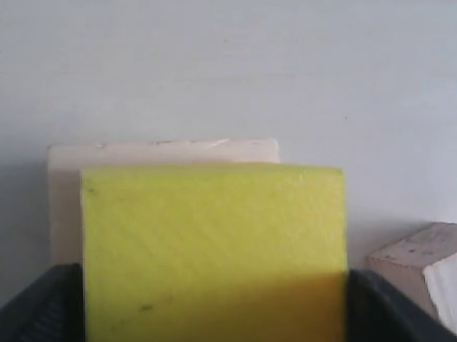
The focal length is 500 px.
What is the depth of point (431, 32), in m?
0.286
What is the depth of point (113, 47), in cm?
24.9
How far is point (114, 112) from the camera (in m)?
0.248
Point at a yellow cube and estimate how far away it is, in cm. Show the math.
Location: (215, 264)
Opposite edges: (86, 304), (344, 299)
Size in pixels = sqrt((344 - 86)^2 + (304 - 299)^2) = 258 px
True size: about 5.3 cm
Depth = focal length * true size / size in pixels = 500 * 5.3 / 258 = 10.3 cm
